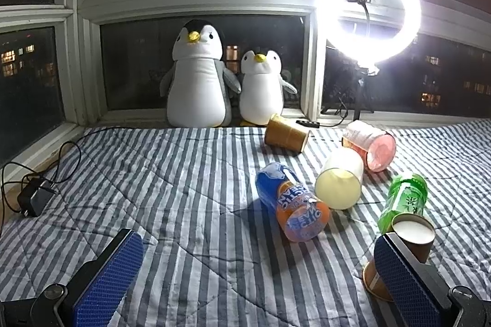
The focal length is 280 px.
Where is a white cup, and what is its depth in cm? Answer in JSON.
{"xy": [337, 186], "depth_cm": 42.3}
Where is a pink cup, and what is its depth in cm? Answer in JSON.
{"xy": [375, 145], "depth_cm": 51.9}
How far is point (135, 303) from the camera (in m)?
0.259
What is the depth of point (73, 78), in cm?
72.1
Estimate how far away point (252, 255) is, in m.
0.343
